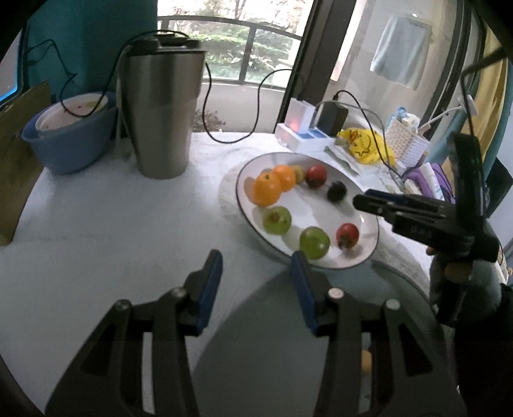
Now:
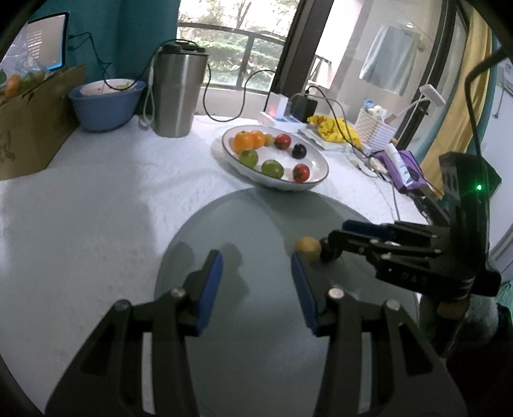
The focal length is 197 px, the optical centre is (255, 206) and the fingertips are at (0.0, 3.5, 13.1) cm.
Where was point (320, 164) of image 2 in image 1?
[369, 220]
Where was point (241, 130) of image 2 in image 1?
[262, 167]
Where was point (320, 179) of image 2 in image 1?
[373, 248]
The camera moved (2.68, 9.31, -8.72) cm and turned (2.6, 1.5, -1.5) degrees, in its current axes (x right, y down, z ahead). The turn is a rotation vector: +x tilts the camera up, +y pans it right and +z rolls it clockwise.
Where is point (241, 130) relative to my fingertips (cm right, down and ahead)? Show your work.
In image 1: (262, 167)
Lens distortion: too large to triangulate
Depth by eye ≈ 33.3 cm
Right of the camera ≈ -2.5 cm
Down from the camera ≈ -13.7 cm
Offset = (right, down, depth) - fingertips = (-2.5, -13.7, 33.3) - (0.0, 3.5, 13.1) = (-2.5, -17.2, 20.2) cm
Would the fingertips close on that exact spot? no
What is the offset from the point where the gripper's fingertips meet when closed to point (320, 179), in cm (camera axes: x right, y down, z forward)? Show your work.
In image 1: (373, 248)
Lens distortion: large, but it mostly cancels out here
Corrected for the turn = (373, 248) rotated by (-2.6, -1.5, 1.5) degrees = (366, 260)
Disparity in y = 260 - 179 = 81 px
Pixels from centre = 260 - 206 = 54 px
Depth = (focal length × move down - pixels from centre × move ahead) / disparity = (197 × 9.31 - 54 × (-8.72)) / 81 = (1834.07 - (-470.88)) / 81 = 2304.95 / 81 = 28.5 cm
Right of the camera ≈ 9.9 cm
Down from the camera ≈ -4.2 cm
Offset = (right, down, depth) - fingertips = (9.9, -4.2, 28.5) - (0.0, 3.5, 13.1) = (9.9, -7.7, 15.4) cm
Would the fingertips close on that exact spot? no
